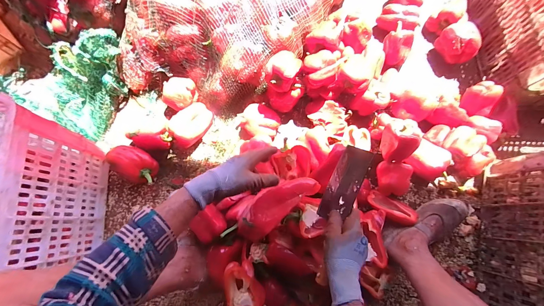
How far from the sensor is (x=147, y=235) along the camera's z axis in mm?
309

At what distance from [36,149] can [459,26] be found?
3.505ft

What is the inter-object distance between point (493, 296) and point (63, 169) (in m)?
1.024

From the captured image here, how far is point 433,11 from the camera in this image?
0.765 m

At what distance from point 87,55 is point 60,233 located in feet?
1.394

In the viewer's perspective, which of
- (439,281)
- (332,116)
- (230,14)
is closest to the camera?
(439,281)

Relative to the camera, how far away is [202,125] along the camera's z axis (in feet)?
2.173

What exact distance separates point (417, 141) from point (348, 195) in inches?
9.51

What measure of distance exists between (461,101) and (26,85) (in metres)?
1.332

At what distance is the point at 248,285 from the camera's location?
0.502 metres

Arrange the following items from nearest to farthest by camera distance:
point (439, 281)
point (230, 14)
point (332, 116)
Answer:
point (439, 281)
point (230, 14)
point (332, 116)

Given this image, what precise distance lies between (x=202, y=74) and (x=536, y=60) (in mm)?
847

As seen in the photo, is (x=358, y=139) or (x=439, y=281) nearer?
(x=439, y=281)

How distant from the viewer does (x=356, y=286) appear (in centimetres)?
37.3

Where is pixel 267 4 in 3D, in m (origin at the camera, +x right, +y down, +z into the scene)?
(-0.012, -0.375, 0.619)

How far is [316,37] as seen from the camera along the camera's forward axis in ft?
2.019

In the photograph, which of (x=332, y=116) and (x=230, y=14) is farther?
(x=332, y=116)

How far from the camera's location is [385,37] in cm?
74.7

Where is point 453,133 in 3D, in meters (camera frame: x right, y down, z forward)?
(0.479, -0.051, 0.646)

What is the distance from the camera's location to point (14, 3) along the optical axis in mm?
684

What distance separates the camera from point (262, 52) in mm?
626

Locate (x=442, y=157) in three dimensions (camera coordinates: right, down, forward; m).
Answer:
(0.434, 0.012, 0.623)
